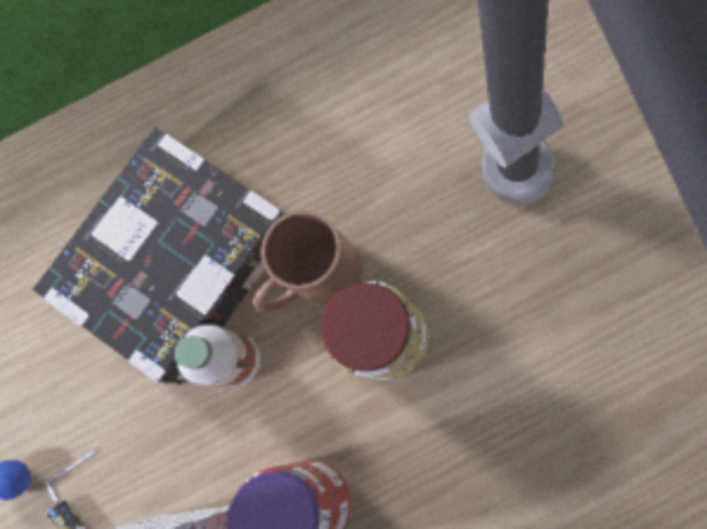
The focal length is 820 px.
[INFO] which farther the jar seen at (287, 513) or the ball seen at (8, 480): the ball
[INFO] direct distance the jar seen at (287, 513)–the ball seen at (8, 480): 32 centimeters
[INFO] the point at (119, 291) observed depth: 85 centimeters
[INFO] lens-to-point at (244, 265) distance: 84 centimeters
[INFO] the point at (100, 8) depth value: 98 centimeters
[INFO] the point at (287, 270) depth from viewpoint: 84 centimeters
